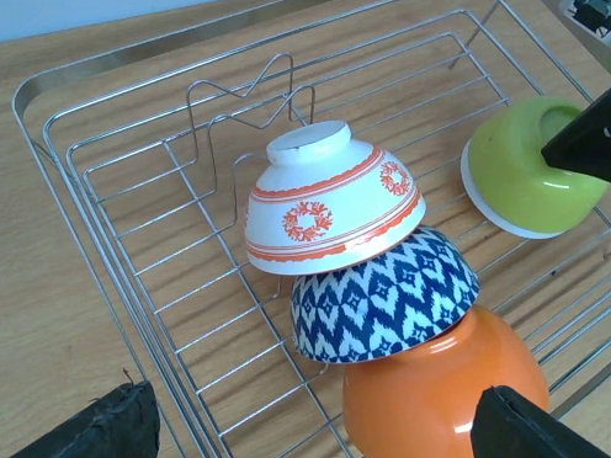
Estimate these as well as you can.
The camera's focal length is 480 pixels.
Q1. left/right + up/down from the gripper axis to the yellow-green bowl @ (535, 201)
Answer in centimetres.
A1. You'd move 15.6 cm right and 5.2 cm down.

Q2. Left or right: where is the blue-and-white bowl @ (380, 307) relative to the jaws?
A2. right

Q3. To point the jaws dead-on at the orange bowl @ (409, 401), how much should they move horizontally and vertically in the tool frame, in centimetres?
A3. The gripper should go 4.5 cm right and 10.0 cm down.

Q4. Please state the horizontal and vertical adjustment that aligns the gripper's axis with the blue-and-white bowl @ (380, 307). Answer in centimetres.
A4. You'd move 3.1 cm right and 6.3 cm down.

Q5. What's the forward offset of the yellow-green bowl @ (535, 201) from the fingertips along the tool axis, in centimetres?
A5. Around 25.4 cm forward.

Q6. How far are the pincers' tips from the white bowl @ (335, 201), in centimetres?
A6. I estimate 15.7 cm.

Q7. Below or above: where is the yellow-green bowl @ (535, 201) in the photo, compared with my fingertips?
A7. In the photo, the yellow-green bowl @ (535, 201) is above the fingertips.

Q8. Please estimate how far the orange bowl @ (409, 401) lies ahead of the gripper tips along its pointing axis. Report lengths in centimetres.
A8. 10.6 cm in the pointing direction.

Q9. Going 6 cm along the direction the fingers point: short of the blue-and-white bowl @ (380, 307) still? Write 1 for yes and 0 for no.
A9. 1

